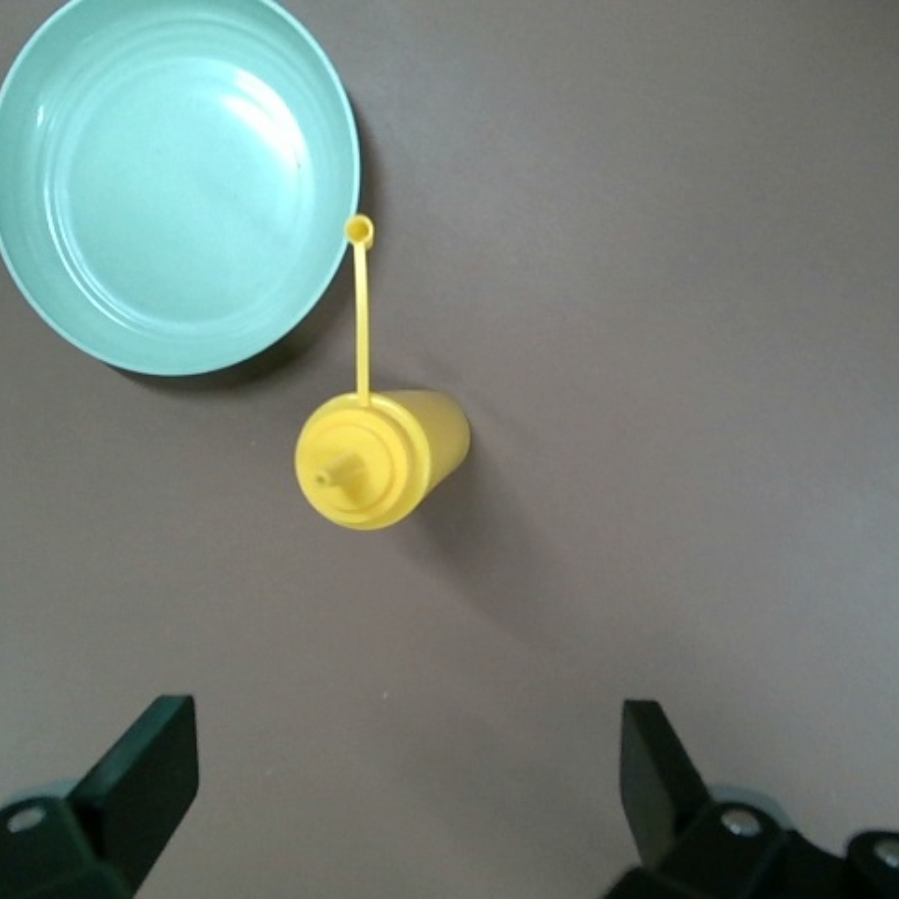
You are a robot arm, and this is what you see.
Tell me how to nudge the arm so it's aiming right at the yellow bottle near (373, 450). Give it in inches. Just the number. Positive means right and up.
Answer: (-0.7, 2.0)
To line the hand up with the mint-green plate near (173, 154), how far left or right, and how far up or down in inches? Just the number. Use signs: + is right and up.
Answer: (-5.6, 7.5)
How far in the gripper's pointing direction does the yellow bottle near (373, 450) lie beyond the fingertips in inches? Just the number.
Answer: 3.0
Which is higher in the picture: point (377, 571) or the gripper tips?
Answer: point (377, 571)
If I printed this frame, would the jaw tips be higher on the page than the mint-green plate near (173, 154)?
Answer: no
